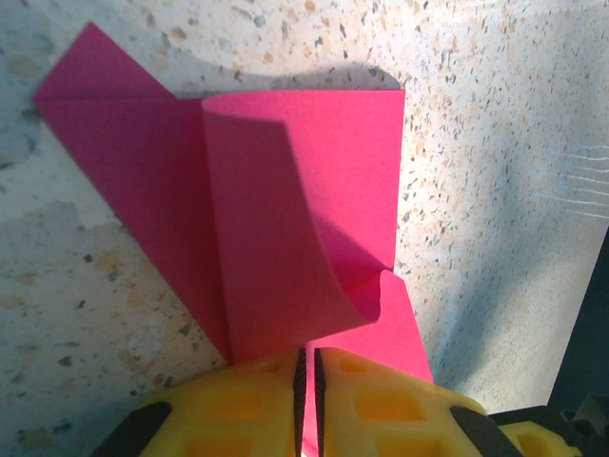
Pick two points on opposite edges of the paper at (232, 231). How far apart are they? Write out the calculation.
Real span ~ 4.8 cm
Edge pixels: (210, 339), (263, 92)
Span in pixels = sqrt((263 - 210)**2 + (339 - 92)**2) = 253 px
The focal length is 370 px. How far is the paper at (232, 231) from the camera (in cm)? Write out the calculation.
Distance = focal length * real span / span in pixels = 370 * 4.8 / 253 = 7.0 cm
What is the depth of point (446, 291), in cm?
15.5
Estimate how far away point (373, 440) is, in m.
0.055
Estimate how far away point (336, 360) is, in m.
0.080
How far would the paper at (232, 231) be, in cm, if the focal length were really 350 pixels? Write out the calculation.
Distance = focal length * real span / span in pixels = 350 * 4.8 / 253 = 6.6 cm
